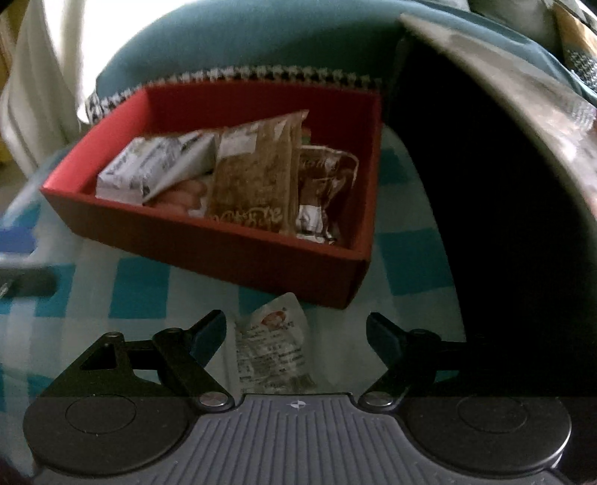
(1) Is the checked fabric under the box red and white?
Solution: No, it's blue and white.
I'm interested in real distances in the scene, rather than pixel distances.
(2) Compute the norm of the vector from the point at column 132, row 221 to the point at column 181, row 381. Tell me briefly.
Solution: 13.9 centimetres
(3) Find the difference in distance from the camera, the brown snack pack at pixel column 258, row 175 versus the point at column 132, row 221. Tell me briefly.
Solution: Estimated 3.6 centimetres.
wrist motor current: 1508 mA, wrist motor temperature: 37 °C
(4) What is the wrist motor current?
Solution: The wrist motor current is 1508 mA.
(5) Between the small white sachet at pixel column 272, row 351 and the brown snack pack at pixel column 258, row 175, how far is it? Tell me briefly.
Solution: Best guess: 12.3 centimetres.
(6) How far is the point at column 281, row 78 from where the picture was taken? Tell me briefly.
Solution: It's roughly 27.1 centimetres from the lens.
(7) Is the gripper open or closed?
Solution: It's open.
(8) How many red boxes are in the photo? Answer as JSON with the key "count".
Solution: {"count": 1}
